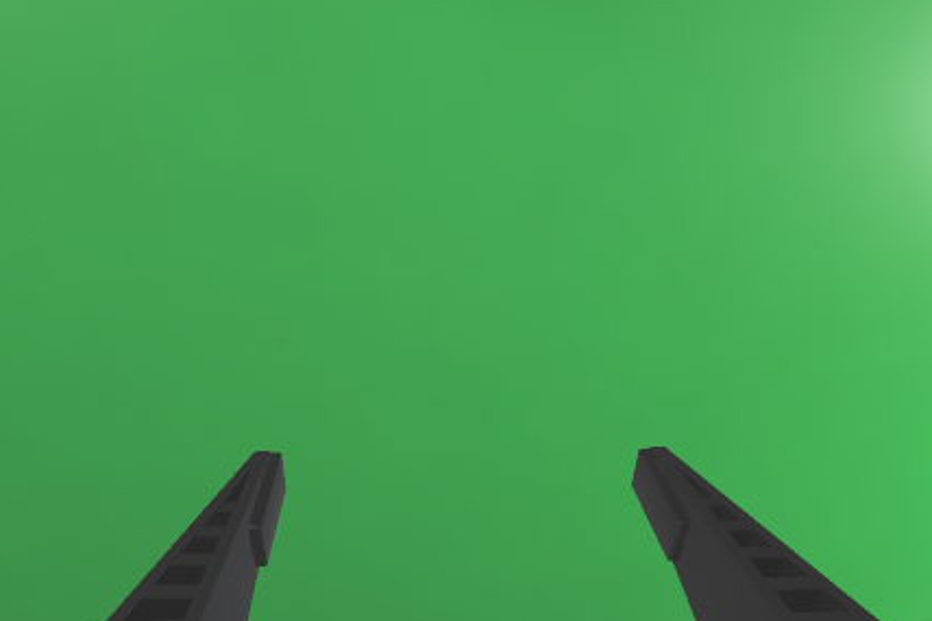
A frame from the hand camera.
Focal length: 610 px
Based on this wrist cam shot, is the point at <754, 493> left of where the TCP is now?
No
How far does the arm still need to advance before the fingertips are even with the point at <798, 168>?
189 mm
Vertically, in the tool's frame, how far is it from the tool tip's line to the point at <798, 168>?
18 mm up
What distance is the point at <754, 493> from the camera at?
378 mm
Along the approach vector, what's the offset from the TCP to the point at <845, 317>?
190 mm
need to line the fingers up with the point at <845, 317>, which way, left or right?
Right
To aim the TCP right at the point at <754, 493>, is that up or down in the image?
Down
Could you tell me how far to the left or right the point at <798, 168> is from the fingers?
170 mm to the right
